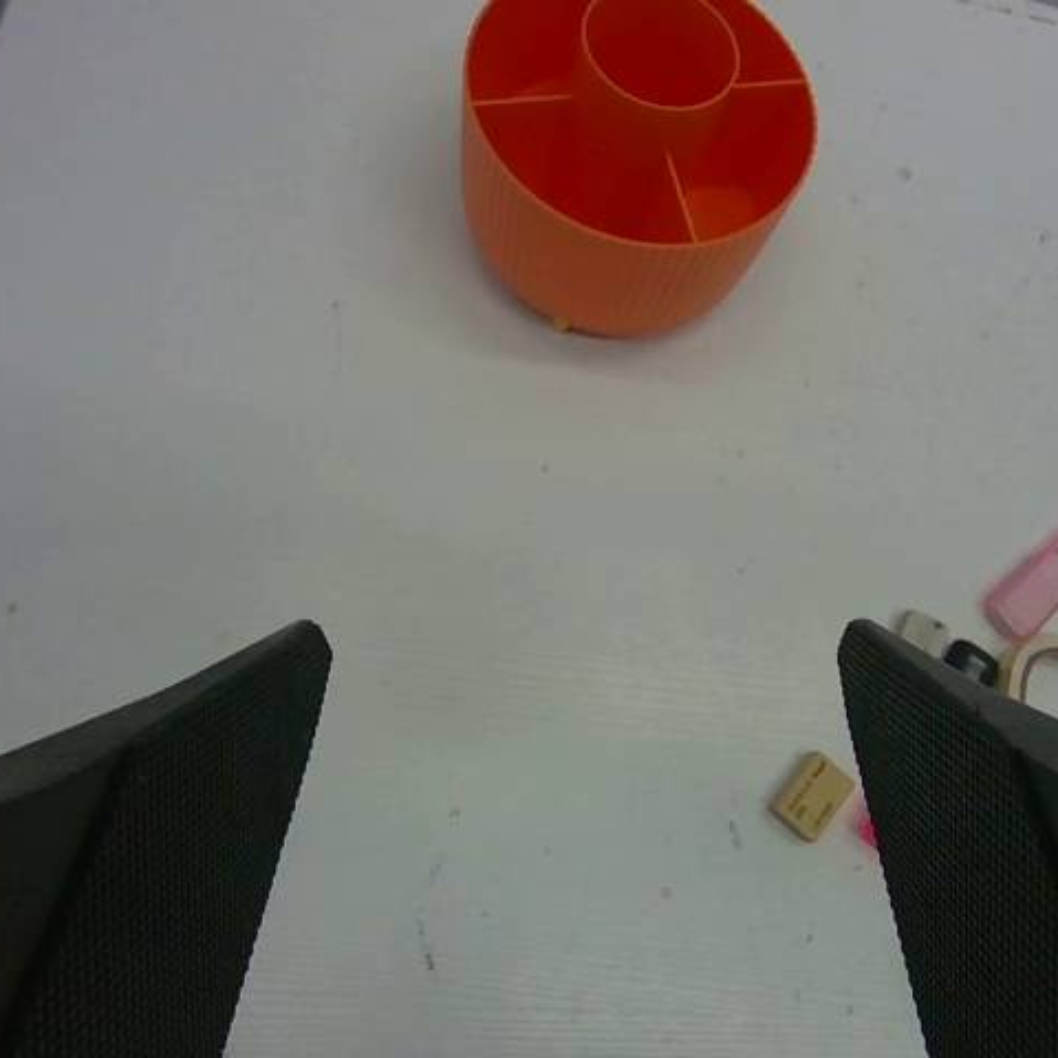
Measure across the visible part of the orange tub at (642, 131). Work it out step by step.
True size ≈ 14.3 cm
Opposite edges: (463, 167), (807, 167)
Apparent size = 807 - 463 = 344 px
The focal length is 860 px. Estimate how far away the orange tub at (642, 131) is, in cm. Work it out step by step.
Depth = focal length · true size / apparent size = 860 · 14.3 / 344 = 35.8 cm
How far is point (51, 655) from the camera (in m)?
0.334
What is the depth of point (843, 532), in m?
0.417
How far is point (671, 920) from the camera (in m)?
0.352
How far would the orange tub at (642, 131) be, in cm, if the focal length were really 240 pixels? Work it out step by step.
Depth = focal length · true size / apparent size = 240 · 14.3 / 344 = 10.0 cm
